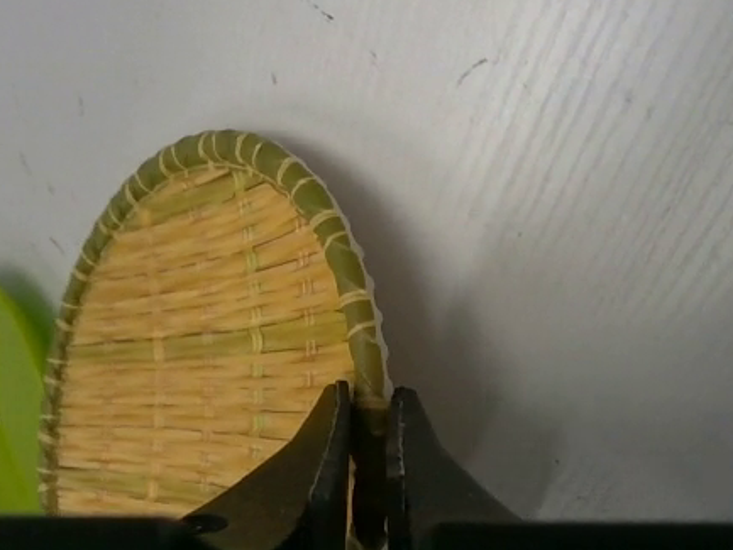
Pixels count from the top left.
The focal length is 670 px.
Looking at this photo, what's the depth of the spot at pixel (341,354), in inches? Maybe 6.5 in.
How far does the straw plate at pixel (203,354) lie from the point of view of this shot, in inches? 8.0 in or so.
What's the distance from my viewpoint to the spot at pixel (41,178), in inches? I'd say 11.3 in.
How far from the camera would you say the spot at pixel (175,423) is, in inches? Close to 8.2 in.
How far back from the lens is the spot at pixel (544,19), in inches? It's roughly 5.3 in from the lens.
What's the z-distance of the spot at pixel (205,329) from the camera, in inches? The camera is 8.0 in from the spot at pixel (205,329).
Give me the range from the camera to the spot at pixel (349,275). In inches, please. Close to 5.8 in.
